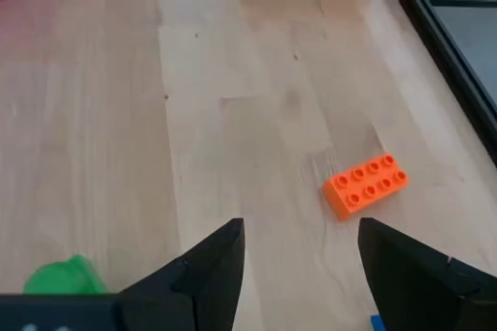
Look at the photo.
Please say distance from gripper finger tip until the green block at (68,277). About 13.9 cm
By how much, and which way, is the orange block at (354,188) off to the side of the gripper? Right: 5.2 cm
In the direction the gripper is pointing, how far off is the orange block at (354,188)? About 12.5 cm
